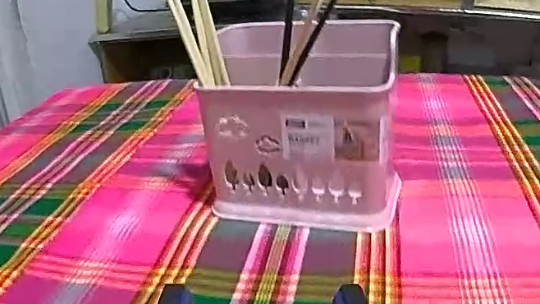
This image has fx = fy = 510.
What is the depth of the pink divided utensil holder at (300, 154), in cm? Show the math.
Physical span ≈ 13.9 cm
Edges: (204, 126), (390, 125)
Apparent span = sqrt((390 - 204)^2 + (126 - 125)^2) = 186 px
Depth = focal length * physical span / apparent span = 510 * 13.9 / 186 = 38.1 cm
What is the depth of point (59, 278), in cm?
35.1
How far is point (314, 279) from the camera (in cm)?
32.6
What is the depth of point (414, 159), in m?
0.47
